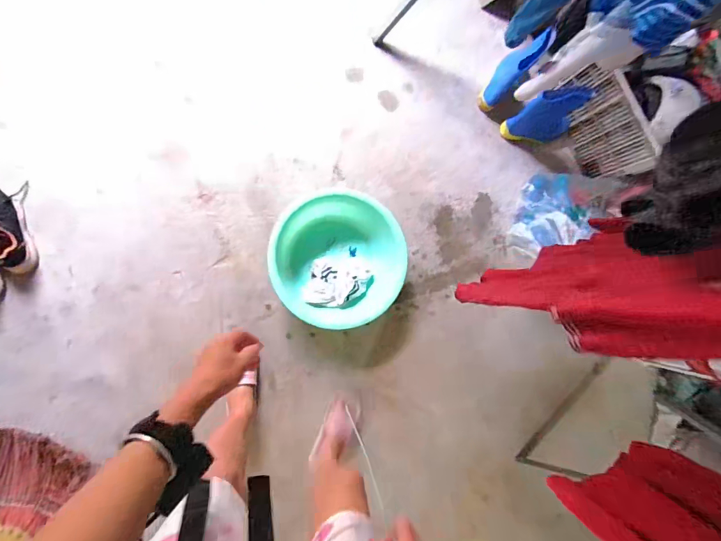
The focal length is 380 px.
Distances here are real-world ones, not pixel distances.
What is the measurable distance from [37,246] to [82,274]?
0.12 metres

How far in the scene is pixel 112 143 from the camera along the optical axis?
3.438 ft

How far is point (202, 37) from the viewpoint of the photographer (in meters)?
1.18

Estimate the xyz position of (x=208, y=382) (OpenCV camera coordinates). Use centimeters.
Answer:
(-16.9, 12.4, 41.4)

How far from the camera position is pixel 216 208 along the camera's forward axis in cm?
111.0

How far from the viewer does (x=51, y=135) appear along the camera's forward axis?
1019 mm

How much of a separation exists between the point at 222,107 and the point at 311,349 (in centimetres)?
77.4

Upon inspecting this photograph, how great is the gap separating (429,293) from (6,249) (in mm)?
1146

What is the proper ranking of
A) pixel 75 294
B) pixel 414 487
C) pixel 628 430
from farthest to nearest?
pixel 628 430, pixel 414 487, pixel 75 294

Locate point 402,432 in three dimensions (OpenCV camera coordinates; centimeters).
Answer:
(12.6, 50.4, 119.4)

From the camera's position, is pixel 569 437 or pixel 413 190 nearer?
pixel 413 190

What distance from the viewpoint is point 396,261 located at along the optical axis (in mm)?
1078

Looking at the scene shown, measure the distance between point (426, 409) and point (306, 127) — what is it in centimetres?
96.4

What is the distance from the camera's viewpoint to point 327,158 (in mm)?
1171

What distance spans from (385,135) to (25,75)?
1.02 m

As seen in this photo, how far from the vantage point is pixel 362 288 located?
1134mm

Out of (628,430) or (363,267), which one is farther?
(628,430)

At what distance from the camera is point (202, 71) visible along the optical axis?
115.3cm

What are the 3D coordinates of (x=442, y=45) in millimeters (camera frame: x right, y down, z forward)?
(274, -764, 1319)

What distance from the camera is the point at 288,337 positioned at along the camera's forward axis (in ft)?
3.68

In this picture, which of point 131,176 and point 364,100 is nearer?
point 131,176

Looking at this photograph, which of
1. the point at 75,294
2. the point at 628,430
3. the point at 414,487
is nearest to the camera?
the point at 75,294

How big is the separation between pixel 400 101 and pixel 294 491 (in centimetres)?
119.6
